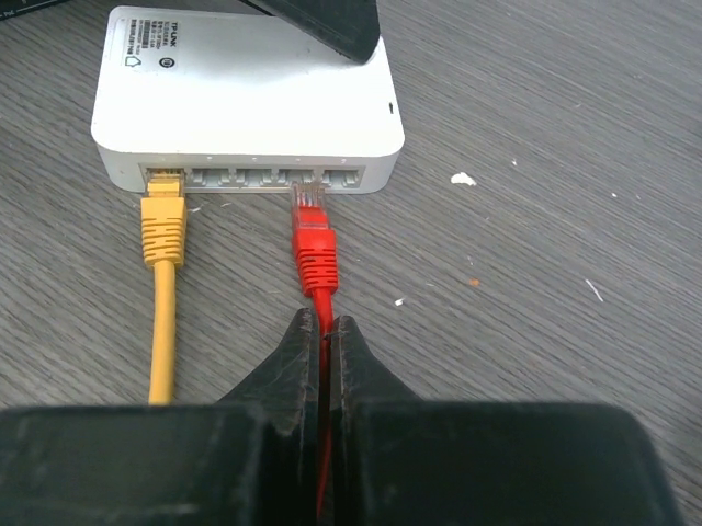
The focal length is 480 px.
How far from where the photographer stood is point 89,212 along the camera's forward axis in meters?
0.157

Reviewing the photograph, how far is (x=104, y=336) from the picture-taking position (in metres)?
0.139

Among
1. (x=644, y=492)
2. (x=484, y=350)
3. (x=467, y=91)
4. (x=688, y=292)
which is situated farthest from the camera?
(x=467, y=91)

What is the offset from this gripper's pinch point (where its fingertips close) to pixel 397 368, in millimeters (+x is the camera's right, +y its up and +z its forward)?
(22, -14, 3)

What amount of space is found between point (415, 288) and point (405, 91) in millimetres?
96

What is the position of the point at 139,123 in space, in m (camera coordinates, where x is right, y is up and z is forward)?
(-0.068, 0.045, 0.151)

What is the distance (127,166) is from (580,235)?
0.170m

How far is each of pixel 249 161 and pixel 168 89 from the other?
0.123ft

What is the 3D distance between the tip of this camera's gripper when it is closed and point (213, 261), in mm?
44

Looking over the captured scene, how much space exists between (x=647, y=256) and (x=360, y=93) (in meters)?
0.131

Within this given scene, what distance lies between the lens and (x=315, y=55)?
0.176 metres

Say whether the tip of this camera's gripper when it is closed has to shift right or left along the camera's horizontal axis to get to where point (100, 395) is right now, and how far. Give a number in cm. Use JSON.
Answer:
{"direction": "left", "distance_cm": 6.4}

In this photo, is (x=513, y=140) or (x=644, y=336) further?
(x=513, y=140)

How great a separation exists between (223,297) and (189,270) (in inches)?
0.59

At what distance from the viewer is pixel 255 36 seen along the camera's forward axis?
0.576 ft

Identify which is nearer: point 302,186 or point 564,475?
point 564,475

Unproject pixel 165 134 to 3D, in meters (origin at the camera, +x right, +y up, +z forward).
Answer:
(-0.060, 0.041, 0.150)

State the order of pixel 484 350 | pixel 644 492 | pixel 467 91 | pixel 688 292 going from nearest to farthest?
pixel 644 492 < pixel 484 350 < pixel 688 292 < pixel 467 91

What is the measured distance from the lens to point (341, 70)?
0.574ft

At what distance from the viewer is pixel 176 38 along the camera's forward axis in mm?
168

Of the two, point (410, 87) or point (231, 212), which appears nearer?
point (231, 212)

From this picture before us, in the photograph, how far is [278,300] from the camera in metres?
0.155

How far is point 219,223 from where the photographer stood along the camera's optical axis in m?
0.164

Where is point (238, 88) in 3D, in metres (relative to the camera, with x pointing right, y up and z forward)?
(-0.039, 0.061, 0.164)

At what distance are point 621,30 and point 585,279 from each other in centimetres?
16.8

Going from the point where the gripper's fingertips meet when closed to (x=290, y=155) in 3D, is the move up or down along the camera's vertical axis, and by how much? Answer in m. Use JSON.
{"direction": "up", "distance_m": 0.055}

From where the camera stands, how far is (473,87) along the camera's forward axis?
22.0 centimetres
